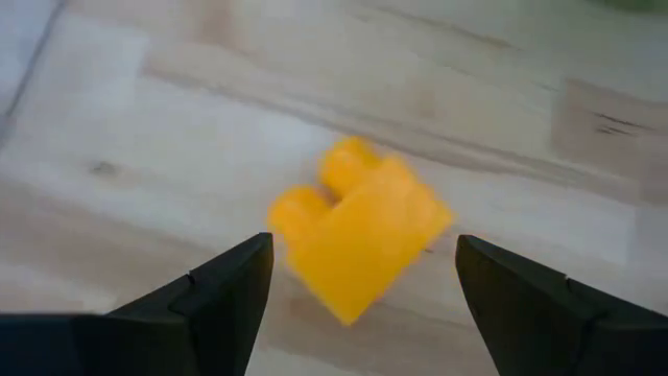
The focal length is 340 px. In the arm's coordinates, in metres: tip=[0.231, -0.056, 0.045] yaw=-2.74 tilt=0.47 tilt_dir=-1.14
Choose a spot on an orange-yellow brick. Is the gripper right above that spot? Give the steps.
Orange-yellow brick: at (360, 225)
Going straight down, the gripper lands at: (363, 243)
Error right in the picture: about 0.000 m
Error up in the picture: about 0.007 m
Picture right, in the arm's axes = (cos(yaw), sin(yaw)) = (cos(-2.74), sin(-2.74)) = (-0.920, -0.391)
Picture up, in the arm's axes = (-sin(yaw), cos(yaw)) = (0.391, -0.920)
Move = error right * picture right + error up * picture up = 0.000 * (-0.920, -0.391) + 0.007 * (0.391, -0.920) = (0.003, -0.006) m
New position = tip + move = (0.231, -0.056) + (0.003, -0.006) = (0.234, -0.062) m
Distance to move = sqrt(0.003^2 + (-0.006)^2) = 0.007 m
Lined up (within 0.02 m)? 0.007 < 0.02, so yes
